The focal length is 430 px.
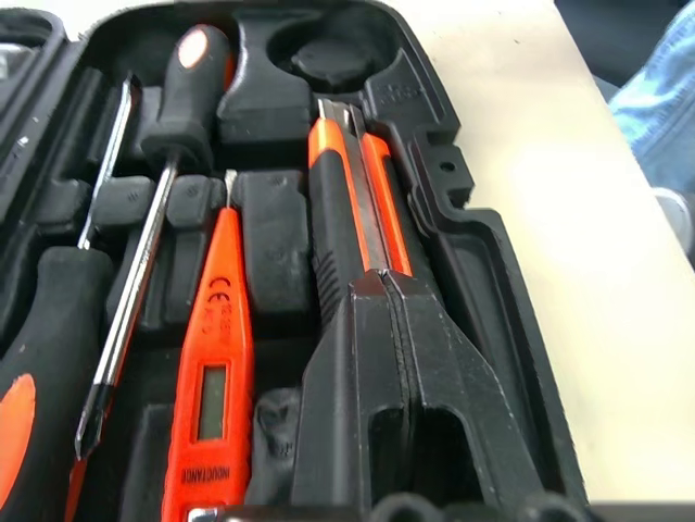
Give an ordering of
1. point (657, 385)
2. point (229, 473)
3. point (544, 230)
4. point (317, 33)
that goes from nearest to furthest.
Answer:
point (229, 473) → point (657, 385) → point (544, 230) → point (317, 33)

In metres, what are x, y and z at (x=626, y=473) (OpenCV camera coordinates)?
(0.071, 0.054, 0.108)

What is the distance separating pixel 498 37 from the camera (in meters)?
0.234

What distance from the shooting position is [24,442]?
0.088m

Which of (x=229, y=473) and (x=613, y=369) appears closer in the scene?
(x=229, y=473)

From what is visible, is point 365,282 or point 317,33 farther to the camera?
point 317,33

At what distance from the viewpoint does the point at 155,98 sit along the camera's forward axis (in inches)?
6.76

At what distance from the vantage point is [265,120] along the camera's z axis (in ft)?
0.509

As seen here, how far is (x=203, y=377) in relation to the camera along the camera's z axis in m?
0.100

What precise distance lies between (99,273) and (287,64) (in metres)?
0.121

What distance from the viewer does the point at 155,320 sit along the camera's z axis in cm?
11.3

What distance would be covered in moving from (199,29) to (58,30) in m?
0.059

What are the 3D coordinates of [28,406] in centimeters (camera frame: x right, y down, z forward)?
(-6.9, 3.1, 9.2)

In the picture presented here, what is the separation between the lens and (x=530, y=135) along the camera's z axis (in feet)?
0.609

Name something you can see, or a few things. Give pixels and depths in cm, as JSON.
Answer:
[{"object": "orange-black utility knife", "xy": [354, 206], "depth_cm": 12.6}, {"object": "thin orange tester pen", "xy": [212, 369], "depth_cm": 10.1}]

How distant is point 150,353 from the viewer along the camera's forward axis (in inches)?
4.36

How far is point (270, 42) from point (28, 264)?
0.131 meters

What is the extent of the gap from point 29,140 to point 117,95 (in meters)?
0.044
